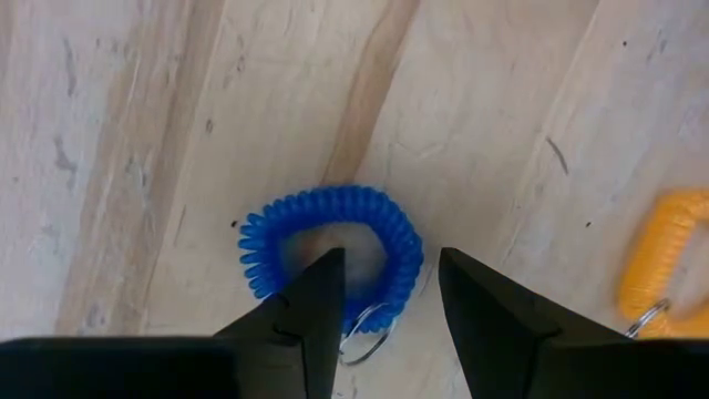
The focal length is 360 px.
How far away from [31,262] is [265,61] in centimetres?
8.8

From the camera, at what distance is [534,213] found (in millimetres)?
111

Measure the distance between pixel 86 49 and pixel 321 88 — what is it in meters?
0.060

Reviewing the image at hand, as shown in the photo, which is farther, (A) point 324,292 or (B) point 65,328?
(B) point 65,328

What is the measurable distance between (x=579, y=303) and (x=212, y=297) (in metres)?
0.121

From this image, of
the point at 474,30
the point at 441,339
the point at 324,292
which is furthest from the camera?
the point at 441,339

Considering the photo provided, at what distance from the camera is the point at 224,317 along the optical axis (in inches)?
4.38

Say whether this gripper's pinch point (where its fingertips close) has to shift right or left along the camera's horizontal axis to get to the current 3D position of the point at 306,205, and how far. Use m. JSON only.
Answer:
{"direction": "left", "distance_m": 0.024}

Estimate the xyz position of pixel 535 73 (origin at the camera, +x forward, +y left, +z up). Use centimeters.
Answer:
(10.0, -5.1, 3.6)

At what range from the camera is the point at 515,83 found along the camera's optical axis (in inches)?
3.96

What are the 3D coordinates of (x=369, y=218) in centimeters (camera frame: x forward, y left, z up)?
(10.1, -0.4, -0.5)

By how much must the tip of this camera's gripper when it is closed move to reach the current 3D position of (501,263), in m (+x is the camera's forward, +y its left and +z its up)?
(0.005, -0.036, -0.002)

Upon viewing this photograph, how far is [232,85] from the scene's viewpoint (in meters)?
0.095

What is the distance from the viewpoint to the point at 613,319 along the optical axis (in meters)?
0.123

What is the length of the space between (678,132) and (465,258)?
3.12 inches

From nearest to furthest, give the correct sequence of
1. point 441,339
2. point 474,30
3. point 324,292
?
1. point 324,292
2. point 474,30
3. point 441,339

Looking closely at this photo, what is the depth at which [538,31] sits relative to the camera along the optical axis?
9.8cm

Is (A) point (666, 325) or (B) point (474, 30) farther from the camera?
(A) point (666, 325)

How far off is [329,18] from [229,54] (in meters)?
0.028

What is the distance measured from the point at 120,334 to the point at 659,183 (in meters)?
0.175

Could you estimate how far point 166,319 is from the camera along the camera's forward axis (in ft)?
0.360

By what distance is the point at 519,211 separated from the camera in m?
0.110

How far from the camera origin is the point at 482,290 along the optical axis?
0.076 meters

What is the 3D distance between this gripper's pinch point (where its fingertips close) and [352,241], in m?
0.014

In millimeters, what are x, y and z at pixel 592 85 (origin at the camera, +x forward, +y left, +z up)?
(103, -68, 33)

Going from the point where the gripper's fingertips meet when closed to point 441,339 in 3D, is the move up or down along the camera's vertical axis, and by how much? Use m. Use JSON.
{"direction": "down", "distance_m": 0.028}

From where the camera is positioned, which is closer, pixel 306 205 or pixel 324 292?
pixel 324 292
